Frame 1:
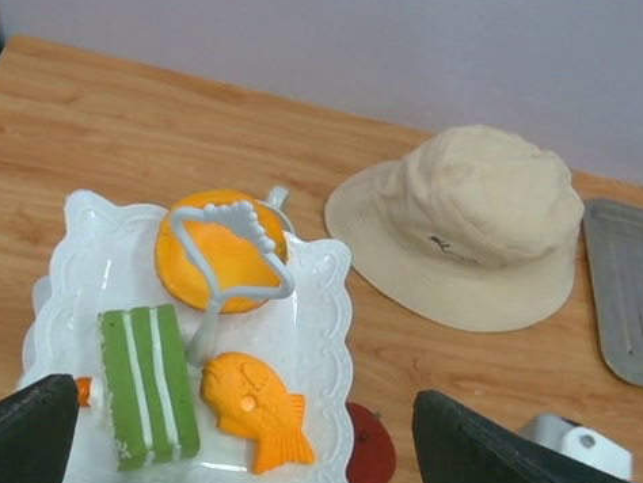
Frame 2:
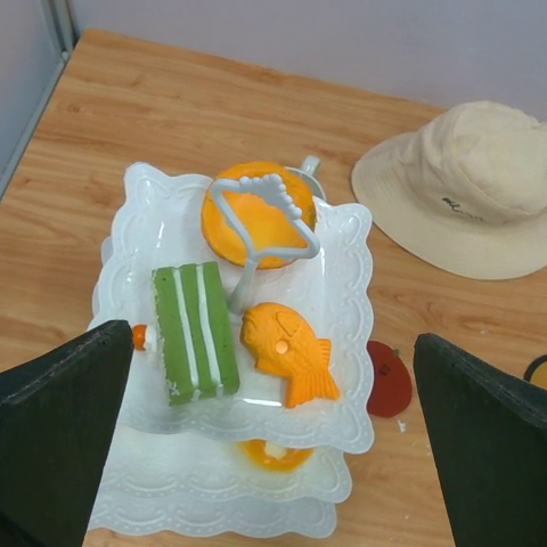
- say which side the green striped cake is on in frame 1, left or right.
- left
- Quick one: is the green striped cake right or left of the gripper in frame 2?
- left
